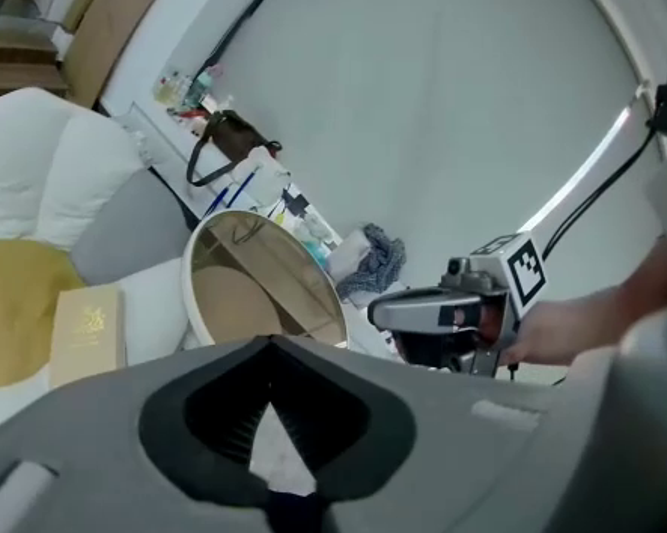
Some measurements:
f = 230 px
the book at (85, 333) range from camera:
29 cm
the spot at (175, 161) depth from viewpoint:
84 cm
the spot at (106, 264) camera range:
40 cm
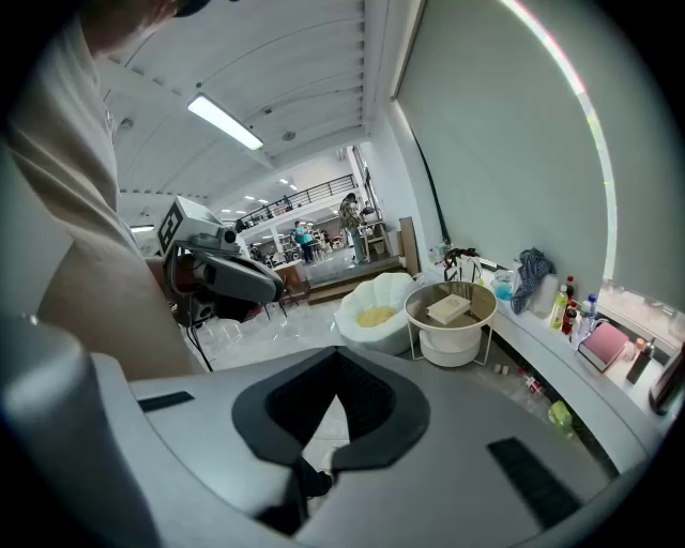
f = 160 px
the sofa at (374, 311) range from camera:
159 cm
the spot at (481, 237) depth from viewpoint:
120 cm
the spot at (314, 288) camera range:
312 cm
